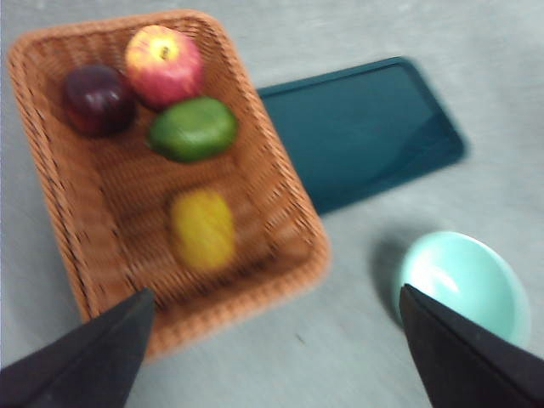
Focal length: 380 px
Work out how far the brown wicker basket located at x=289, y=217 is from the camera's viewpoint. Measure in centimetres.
35.0 cm.
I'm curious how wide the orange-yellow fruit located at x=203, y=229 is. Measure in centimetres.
5.3 cm.
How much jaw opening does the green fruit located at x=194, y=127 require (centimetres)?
5.5 cm.
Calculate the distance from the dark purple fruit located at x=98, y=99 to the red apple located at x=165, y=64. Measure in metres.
0.065 m.
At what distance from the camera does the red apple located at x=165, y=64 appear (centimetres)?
34.2 cm.
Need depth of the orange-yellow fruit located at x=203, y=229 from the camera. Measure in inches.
12.4 in.
